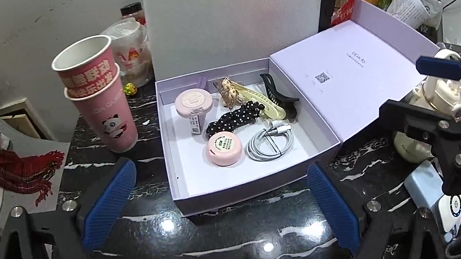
1. If a tool sweeps the box lid at (x=357, y=65) leftward in the camera image, does the box lid at (x=357, y=65) get closer to the round pink compact at (x=223, y=145)?
Yes
2. If the arm reached for the image centre instead of the box lid at (x=357, y=65), which way would it be off from the box lid at (x=357, y=65), left or right?
Left
3. If the camera swivels sideways, in which direction, right or left, does the lilac box at (x=342, y=73) get centred before it is lost?
Right
